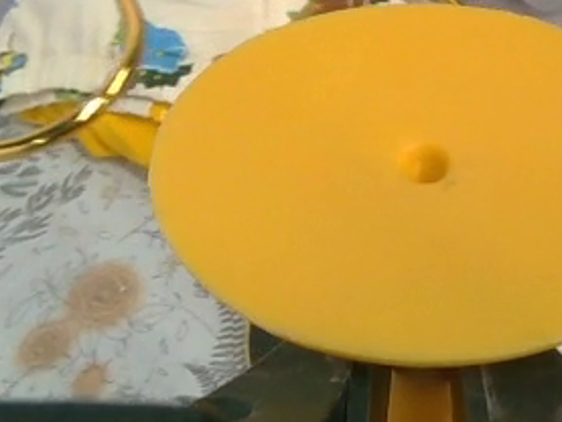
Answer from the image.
depth of the spot at pixel (45, 378) (cm): 46.7
depth to the spot at pixel (15, 102) (cm): 56.4
lens-to-spot at pixel (108, 19) distance (cm): 55.0
